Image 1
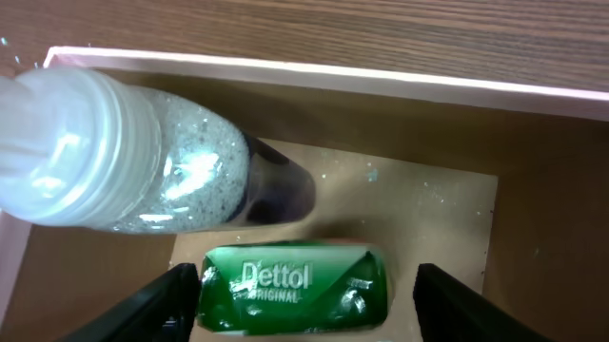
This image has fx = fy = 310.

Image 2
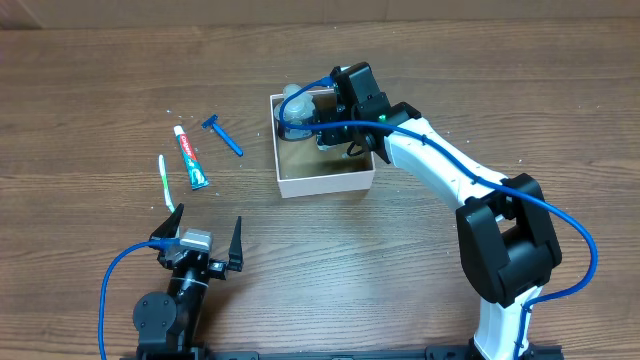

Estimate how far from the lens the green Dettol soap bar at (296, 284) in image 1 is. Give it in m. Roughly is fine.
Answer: 0.09 m
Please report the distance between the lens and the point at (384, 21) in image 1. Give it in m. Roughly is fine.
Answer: 0.20 m
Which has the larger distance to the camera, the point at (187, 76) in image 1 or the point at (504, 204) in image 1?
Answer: The point at (504, 204) in image 1
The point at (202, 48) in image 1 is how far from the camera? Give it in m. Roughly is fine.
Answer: 0.23 m
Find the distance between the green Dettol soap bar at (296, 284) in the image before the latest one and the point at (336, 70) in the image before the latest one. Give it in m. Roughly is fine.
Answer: 0.06 m
